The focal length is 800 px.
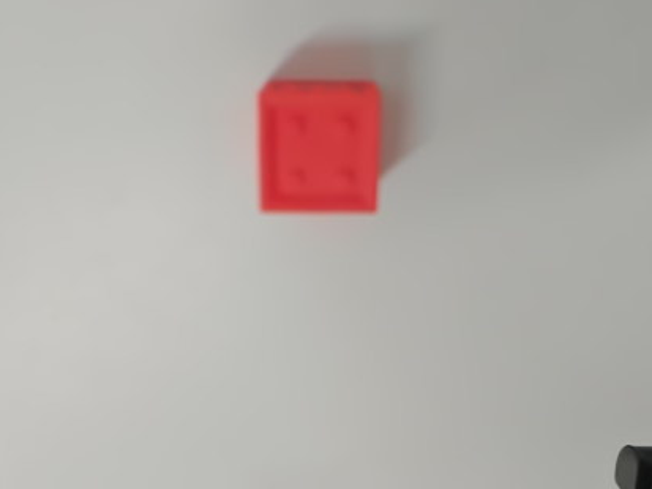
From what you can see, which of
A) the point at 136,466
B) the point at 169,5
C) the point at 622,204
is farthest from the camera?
the point at 136,466

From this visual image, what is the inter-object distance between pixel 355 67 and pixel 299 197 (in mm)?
78

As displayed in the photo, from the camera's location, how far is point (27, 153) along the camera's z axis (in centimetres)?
40.5

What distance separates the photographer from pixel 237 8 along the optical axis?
38.5 cm

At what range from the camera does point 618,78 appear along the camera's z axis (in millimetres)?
394

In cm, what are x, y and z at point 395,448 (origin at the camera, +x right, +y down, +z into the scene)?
(3.9, 11.6, 45.2)

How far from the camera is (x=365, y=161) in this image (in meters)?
0.36

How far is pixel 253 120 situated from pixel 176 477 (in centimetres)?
21.0

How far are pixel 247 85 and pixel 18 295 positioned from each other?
0.17 m

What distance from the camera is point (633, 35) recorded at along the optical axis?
0.39 meters

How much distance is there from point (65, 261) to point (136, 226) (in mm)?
43

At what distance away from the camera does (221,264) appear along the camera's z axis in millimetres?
422

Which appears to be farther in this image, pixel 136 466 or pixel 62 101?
pixel 136 466

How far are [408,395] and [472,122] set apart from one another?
153 millimetres

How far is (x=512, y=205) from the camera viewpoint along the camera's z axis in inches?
16.22

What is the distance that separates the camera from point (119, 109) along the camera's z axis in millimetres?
399

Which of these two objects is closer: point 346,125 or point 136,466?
point 346,125

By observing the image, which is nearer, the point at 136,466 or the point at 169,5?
the point at 169,5

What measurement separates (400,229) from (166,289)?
0.421 ft

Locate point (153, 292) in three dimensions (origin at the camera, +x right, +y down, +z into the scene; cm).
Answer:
(-9.2, 2.6, 42.6)

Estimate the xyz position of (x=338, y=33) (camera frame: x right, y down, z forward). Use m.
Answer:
(0.006, -0.102, 0.389)

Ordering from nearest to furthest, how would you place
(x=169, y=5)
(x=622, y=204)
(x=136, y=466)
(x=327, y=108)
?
1. (x=327, y=108)
2. (x=169, y=5)
3. (x=622, y=204)
4. (x=136, y=466)

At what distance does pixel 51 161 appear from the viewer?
40.6 centimetres
